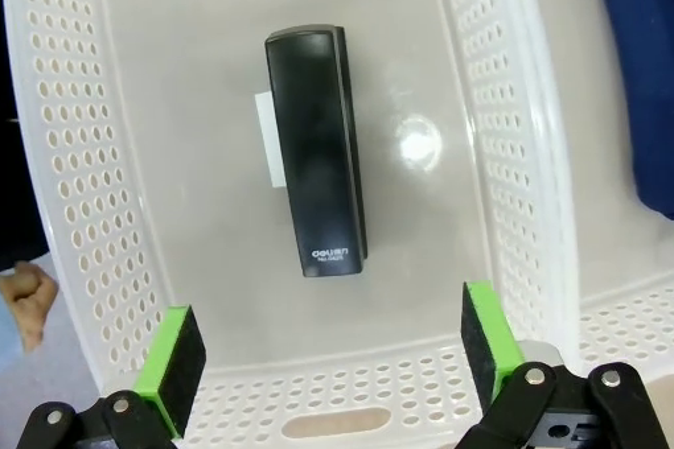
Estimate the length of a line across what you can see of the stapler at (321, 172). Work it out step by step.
Physical size ≈ 11.0 cm
Edge pixels: (302, 26), (335, 275)
Size in the image = √((335 - 302)² + (275 - 26)²) = 251 px
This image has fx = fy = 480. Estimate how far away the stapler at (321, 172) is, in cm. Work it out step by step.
Depth = focal length × physical size / size in the image = 480 × 11.0 / 251 = 21.0 cm
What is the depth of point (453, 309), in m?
0.246
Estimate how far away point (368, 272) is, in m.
0.250
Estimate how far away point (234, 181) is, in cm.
25.4
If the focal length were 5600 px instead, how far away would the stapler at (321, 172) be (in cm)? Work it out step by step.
Depth = focal length × physical size / size in the image = 5600 × 11.0 / 251 = 245.4 cm
